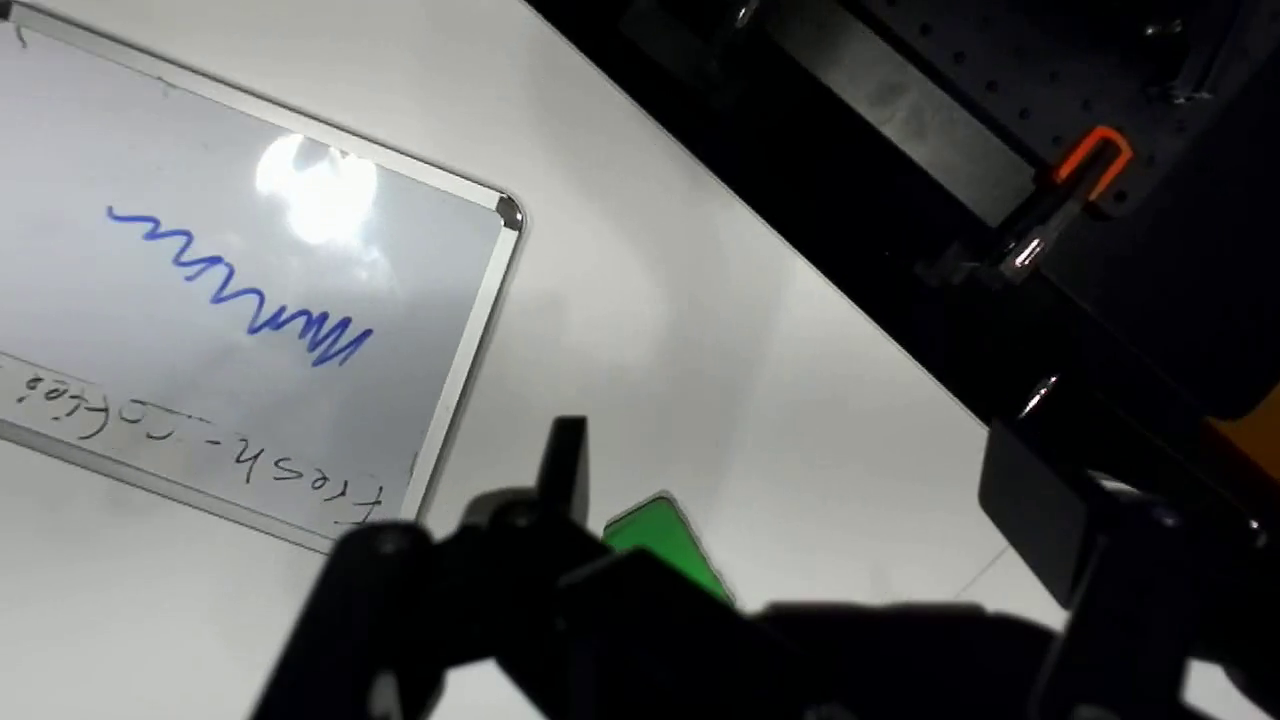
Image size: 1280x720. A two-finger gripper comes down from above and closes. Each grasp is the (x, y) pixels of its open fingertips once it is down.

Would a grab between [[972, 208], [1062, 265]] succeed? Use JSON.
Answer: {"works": true}

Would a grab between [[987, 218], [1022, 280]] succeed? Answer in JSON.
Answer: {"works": true}

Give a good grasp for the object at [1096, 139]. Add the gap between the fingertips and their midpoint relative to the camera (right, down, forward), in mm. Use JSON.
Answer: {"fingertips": [[1021, 153], [1073, 243]], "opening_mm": 63, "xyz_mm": [234, -95, 426]}

